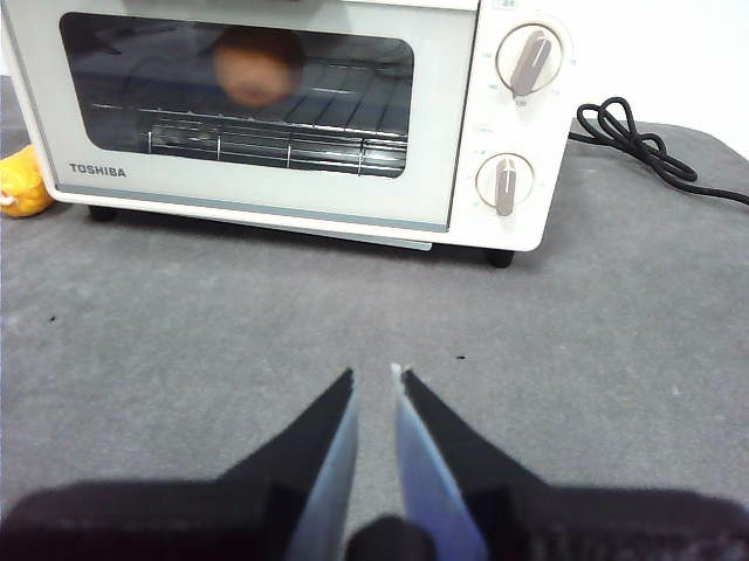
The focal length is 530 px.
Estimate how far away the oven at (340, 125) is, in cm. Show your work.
Actual size ≈ 36.2 cm
Edges: (28, 125), (568, 125)
Apparent size = 568 − 28 = 540 px
Depth = focal length × actual size / apparent size = 530 × 36.2 / 540 = 35.5 cm
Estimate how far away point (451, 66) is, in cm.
31.3
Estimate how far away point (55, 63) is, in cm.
34.0
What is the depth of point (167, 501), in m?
0.055
